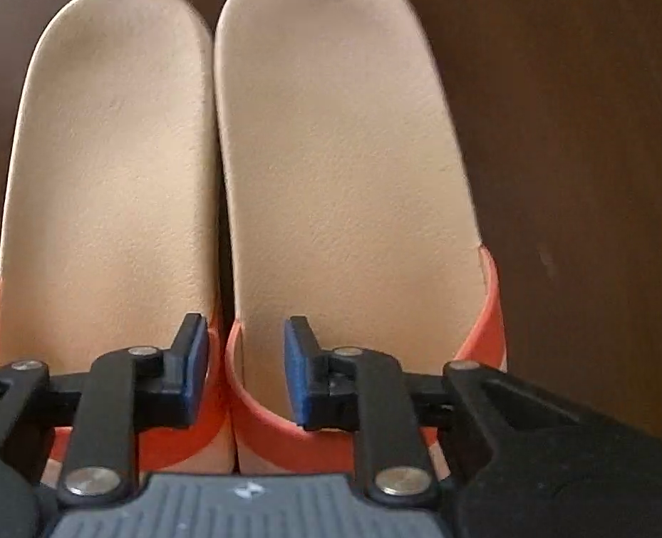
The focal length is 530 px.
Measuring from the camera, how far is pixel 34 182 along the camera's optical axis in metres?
0.139

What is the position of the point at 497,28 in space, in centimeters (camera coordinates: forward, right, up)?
(19.3, 7.0, 9.4)

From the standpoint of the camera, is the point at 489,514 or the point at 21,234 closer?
the point at 489,514

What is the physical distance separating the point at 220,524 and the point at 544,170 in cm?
19.0

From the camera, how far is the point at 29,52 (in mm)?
187

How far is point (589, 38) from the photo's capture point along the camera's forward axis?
0.638 ft

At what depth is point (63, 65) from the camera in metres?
0.140

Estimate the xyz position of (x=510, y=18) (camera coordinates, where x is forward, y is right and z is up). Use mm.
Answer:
(193, 77, 99)

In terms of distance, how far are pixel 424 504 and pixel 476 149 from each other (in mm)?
165

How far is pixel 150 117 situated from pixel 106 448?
10.7 centimetres

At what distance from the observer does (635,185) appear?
20.4 centimetres

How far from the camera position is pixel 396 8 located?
144 millimetres

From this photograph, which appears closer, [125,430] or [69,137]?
[125,430]

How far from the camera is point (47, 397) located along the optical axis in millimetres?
81

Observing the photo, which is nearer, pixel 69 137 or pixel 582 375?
pixel 69 137

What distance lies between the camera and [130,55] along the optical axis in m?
0.142

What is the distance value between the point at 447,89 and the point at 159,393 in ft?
0.522
